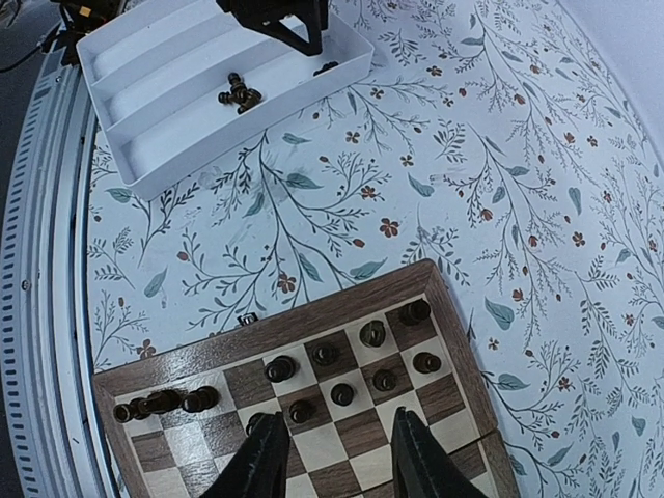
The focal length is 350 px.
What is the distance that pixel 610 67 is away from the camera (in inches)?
15.28

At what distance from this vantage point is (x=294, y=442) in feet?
0.716

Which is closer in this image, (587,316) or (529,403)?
(529,403)

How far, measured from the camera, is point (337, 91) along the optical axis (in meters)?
0.332

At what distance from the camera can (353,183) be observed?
0.303 meters

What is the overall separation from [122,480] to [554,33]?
75.3 cm

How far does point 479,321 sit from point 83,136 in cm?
44.1

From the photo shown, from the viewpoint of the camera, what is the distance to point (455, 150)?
0.318 meters

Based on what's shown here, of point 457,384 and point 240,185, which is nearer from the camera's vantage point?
point 457,384

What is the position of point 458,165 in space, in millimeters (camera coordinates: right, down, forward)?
(117, -76, 313)

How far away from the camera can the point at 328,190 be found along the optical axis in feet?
0.985

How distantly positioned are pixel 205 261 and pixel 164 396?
115mm

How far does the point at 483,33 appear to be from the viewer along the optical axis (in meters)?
0.377

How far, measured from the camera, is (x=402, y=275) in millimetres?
256

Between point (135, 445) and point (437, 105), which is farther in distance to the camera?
point (437, 105)

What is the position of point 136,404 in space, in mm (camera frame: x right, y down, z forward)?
(-143, 114, 211)

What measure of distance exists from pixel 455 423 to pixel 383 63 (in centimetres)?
35.1

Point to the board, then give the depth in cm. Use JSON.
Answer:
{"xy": [312, 311], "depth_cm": 24.6}
